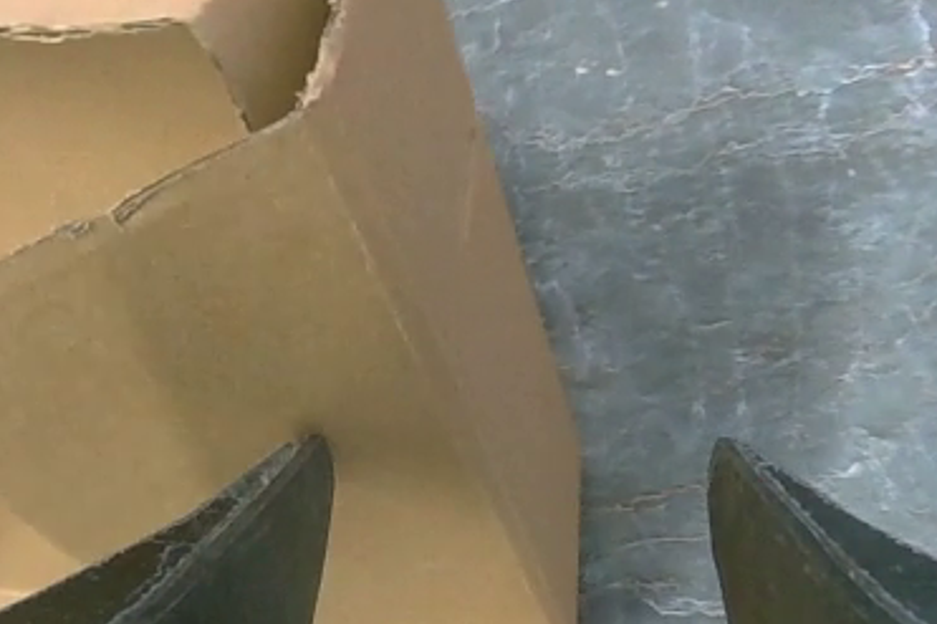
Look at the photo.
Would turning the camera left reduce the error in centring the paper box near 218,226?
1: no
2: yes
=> 2
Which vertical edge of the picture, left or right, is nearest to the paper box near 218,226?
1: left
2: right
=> 1
